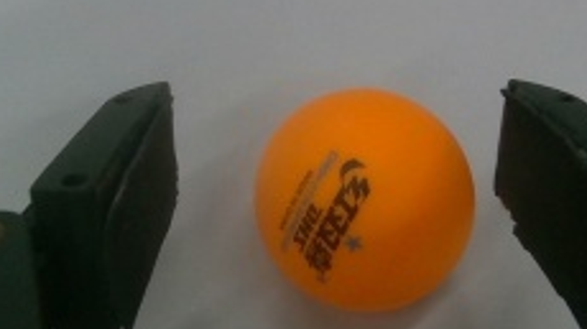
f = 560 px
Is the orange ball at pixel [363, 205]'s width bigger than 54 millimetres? no
